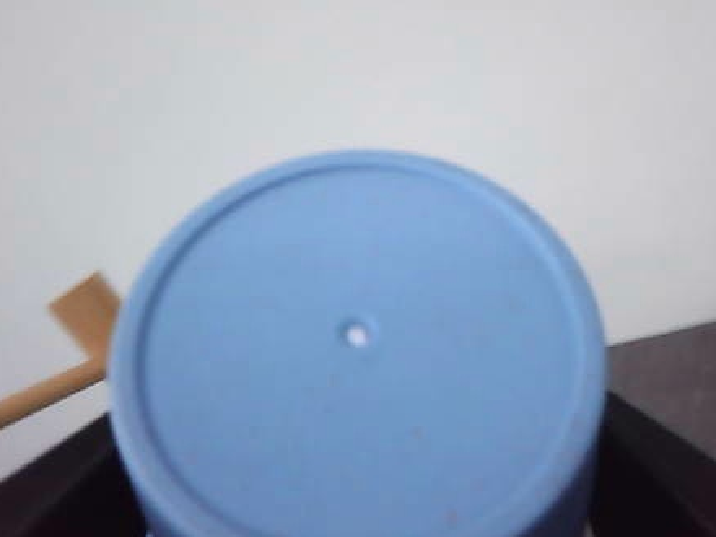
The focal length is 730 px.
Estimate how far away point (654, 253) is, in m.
0.630
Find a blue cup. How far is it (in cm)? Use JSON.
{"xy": [358, 370], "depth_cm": 8.3}
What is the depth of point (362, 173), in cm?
10.0
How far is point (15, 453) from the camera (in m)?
1.194
